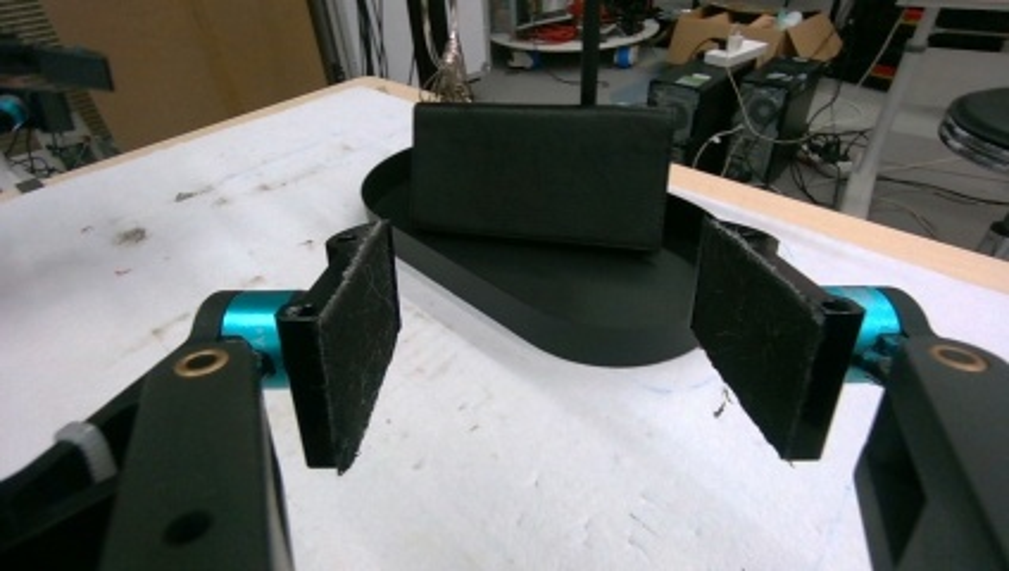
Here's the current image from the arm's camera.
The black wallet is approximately 9.2 centimetres in width.
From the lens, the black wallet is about 36.0 centimetres away.
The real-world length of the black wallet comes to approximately 18.4 centimetres.
